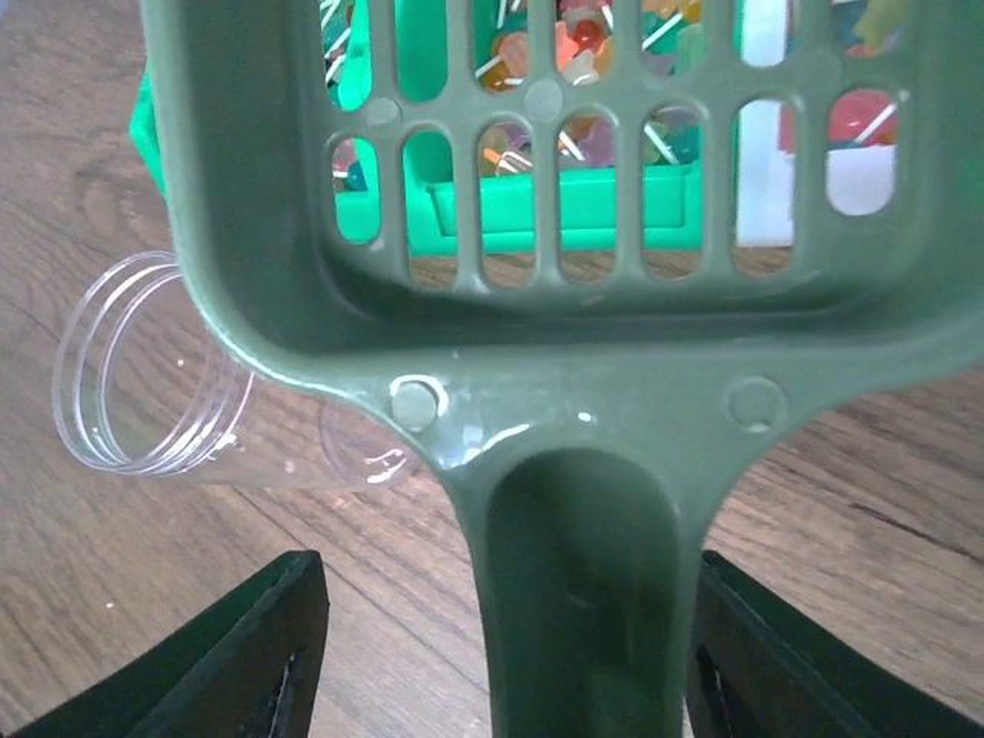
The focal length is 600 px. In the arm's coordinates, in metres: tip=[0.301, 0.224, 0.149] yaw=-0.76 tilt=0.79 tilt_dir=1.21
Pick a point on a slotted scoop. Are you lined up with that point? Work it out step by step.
Slotted scoop: at (586, 418)
Spot straight below the gripper: (634, 561)
Offset right in the image: about 0.022 m, ignoring height (the point only appears left of the landing spot because of the viewpoint)
Offset up in the image: about 0.019 m
Image right, in the arm's axes = (cos(yaw), sin(yaw)) = (cos(-0.76), sin(-0.76)) = (0.725, -0.689)
Image up, in the arm's axes = (-sin(yaw), cos(yaw)) = (0.689, 0.725)
Move = offset right * image right + offset up * image up = 0.022 * (0.725, -0.689) + 0.019 * (0.689, 0.725) = (0.029, -0.001) m
Goal = tip + move = (0.301, 0.224) + (0.029, -0.001) = (0.330, 0.223) m
Distance to move = sqrt(0.029^2 + (-0.001)^2) = 0.029 m
Lined up (within 0.02 m)? 0.029 >= 0.02, so no
